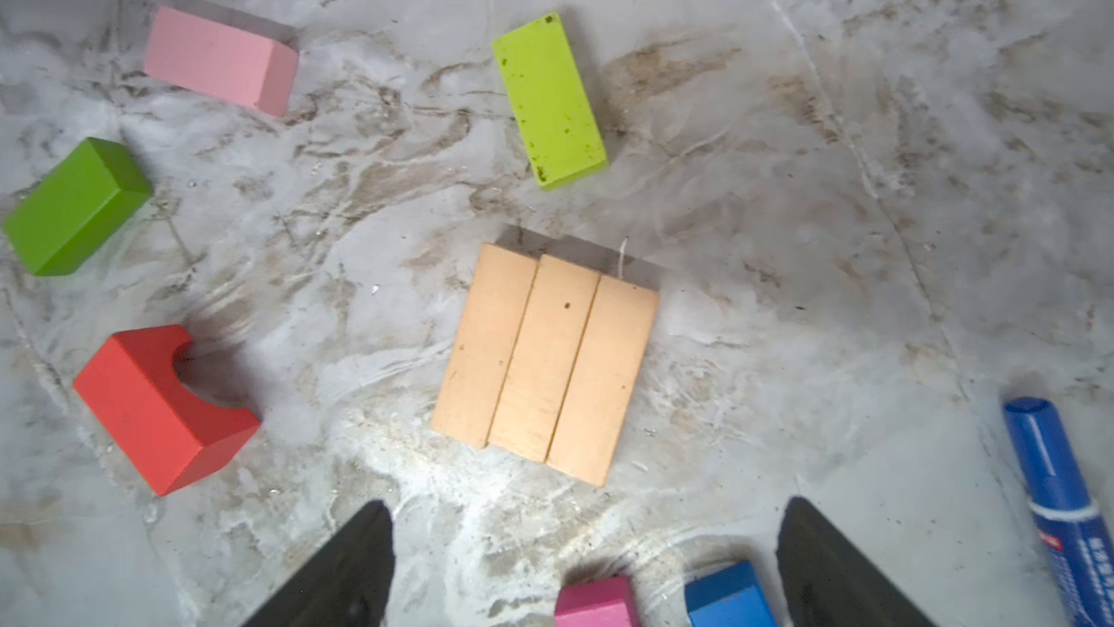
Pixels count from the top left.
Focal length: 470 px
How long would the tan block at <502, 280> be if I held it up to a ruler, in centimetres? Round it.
7cm
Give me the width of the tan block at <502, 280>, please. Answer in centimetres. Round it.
2cm
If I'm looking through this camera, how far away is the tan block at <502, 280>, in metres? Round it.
0.19m
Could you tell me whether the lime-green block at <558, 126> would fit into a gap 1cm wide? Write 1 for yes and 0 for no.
0
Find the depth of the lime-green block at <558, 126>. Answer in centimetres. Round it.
19cm
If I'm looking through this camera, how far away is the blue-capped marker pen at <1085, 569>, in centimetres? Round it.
16cm
